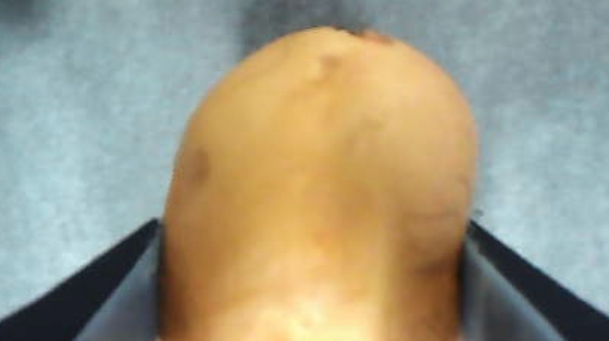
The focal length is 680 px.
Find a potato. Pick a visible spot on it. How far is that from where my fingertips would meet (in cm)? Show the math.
Where the fingertips would meet: at (316, 236), depth ≈ 13.4 cm
Potato: at (327, 164), depth ≈ 10.9 cm
Ahead = object depth - fingertip depth = 10.9 - 13.4 = -2.5 cm
Right of the fingertips ≈ 0.2 cm
Down from the fingertips ≈ -1.6 cm
Distance = √(ahead² + right² + down²) = √((-2.5)² + 0.2² + (-1.6)²) = 3.0 cm
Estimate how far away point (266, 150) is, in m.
0.111
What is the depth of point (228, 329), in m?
0.104
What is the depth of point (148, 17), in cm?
17.6
